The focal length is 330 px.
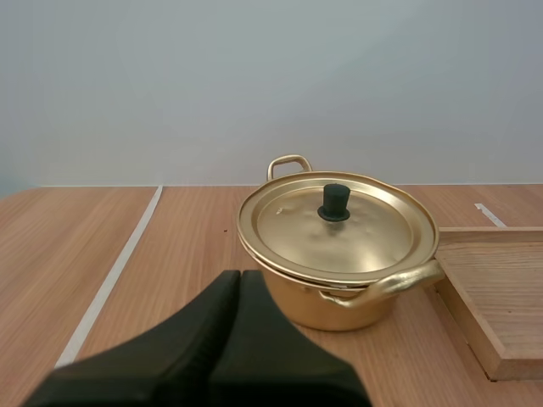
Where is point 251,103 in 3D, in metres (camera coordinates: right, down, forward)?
(-0.034, -0.131, 0.435)

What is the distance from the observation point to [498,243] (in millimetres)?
362

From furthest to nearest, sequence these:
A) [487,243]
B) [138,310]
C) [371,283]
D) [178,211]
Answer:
1. [178,211]
2. [487,243]
3. [138,310]
4. [371,283]

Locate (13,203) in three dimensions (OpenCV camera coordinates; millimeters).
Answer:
(-361, 1, 447)

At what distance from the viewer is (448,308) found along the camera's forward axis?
0.292 metres

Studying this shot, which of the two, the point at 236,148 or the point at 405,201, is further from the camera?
the point at 236,148

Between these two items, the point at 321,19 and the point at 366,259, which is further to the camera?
the point at 321,19

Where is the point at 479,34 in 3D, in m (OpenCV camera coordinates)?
(0.247, -0.206, 0.398)

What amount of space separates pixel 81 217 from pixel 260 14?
1.095 feet

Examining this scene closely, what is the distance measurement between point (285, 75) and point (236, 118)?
0.282ft

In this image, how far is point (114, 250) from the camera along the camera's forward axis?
1.187 feet

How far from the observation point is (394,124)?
17.94 inches

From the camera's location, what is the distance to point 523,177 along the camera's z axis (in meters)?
0.505

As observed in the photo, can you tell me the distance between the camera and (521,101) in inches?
17.46

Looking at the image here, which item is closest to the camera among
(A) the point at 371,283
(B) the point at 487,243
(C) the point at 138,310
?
(A) the point at 371,283

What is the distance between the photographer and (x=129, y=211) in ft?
1.421

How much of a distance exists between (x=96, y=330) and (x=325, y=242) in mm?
202

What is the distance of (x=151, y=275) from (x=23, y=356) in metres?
0.114

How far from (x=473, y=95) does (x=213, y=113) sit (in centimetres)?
34.9

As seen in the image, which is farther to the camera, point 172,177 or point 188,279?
point 172,177

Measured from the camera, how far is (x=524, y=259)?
34.0 cm

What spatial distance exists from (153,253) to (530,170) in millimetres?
551

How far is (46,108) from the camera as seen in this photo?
429 millimetres
